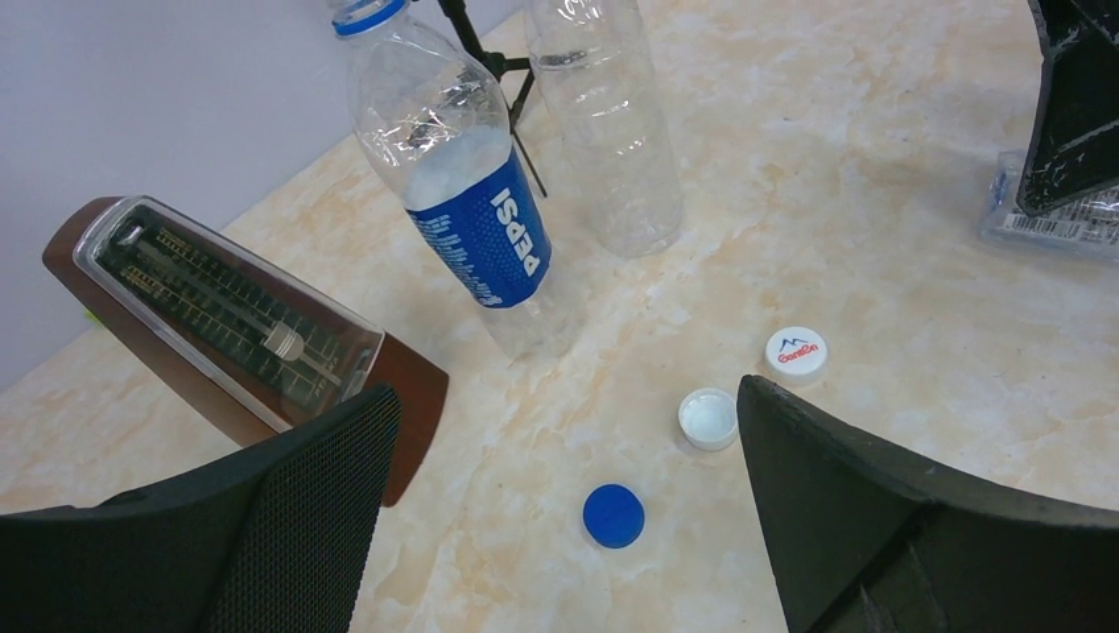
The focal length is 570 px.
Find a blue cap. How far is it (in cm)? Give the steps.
Position in the image: (611, 508)
Edges: (591, 494), (635, 538)
Size in the image = sqrt((635 - 591)**2 + (538 - 494)**2) = 62 px
True size ~ 3.0 cm
Depth = focal length * true size / size in the image = 570 * 3.0 / 62 = 27.6 cm
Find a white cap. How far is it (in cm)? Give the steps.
Position in the image: (795, 348)
Edges: (766, 356), (826, 356)
Size in the image = 826 - 766 = 60 px
True size ~ 3.1 cm
Depth = focal length * true size / size in the image = 570 * 3.1 / 60 = 29.4 cm
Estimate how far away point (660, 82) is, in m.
0.51
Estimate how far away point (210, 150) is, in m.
0.55
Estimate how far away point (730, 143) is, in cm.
43.3
